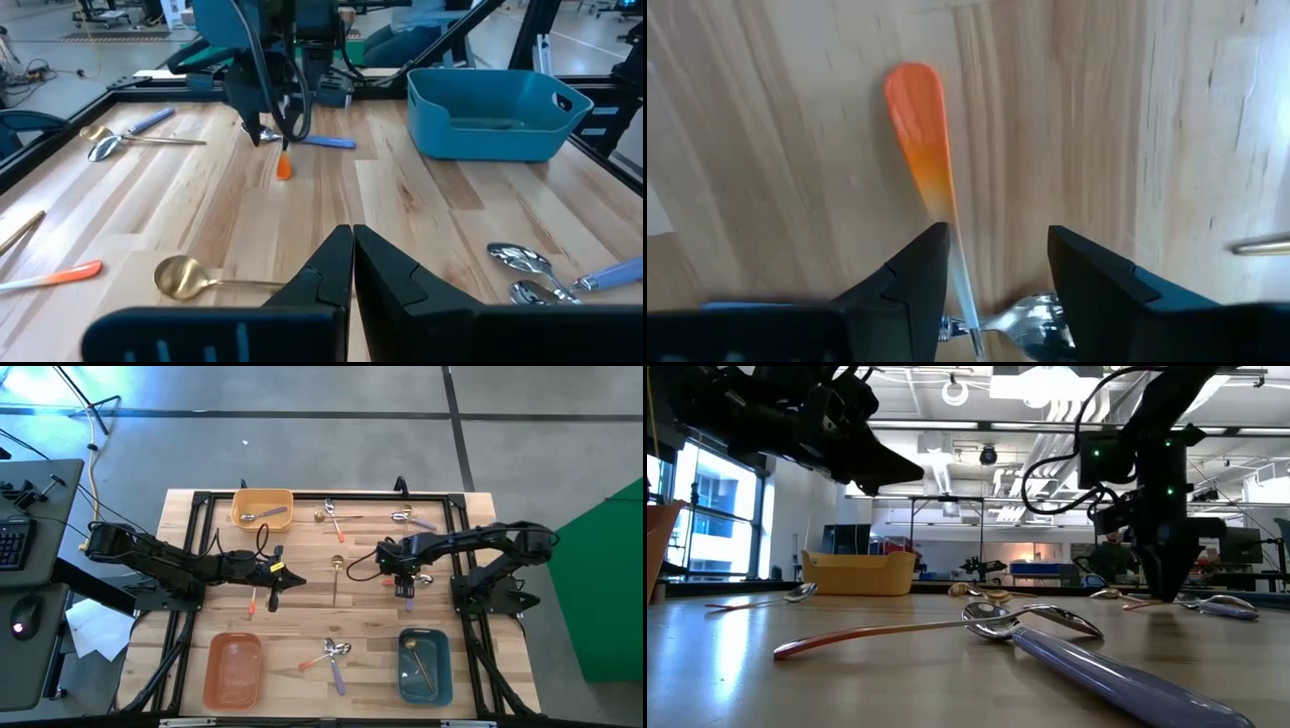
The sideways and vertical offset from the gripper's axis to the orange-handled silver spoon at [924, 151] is 0.027 m to the left and 0.028 m up.
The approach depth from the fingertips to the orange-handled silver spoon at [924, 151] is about 0.007 m.
